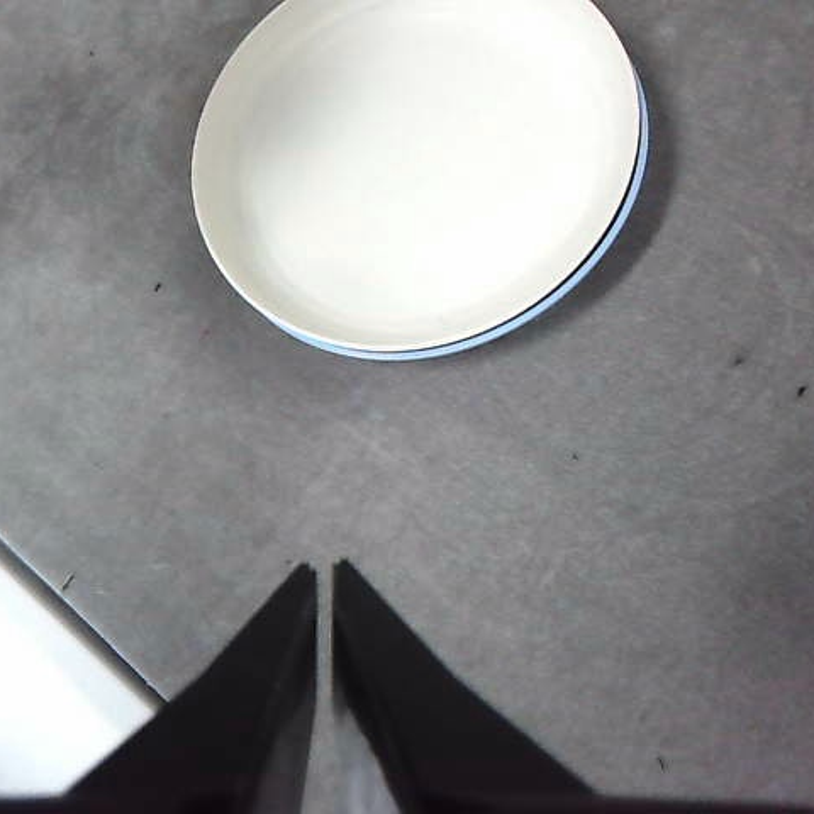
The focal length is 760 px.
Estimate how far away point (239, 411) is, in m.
0.367
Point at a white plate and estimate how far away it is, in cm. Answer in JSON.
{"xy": [414, 165], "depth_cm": 36.9}
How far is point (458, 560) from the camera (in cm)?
31.3
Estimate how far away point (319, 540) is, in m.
0.335
